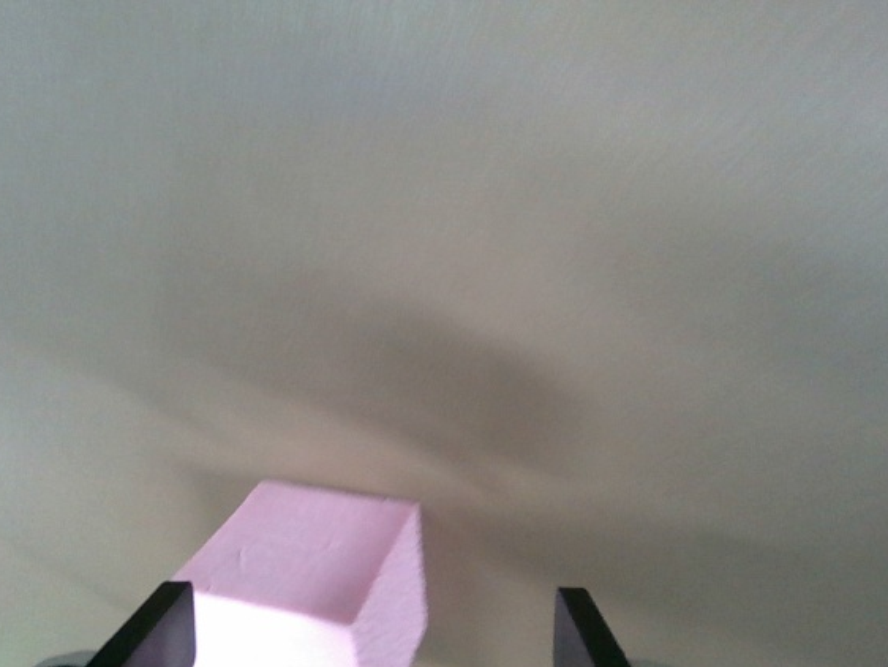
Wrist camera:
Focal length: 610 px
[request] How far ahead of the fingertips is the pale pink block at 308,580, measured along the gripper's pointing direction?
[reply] around 25 mm
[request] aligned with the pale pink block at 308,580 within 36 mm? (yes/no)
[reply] yes
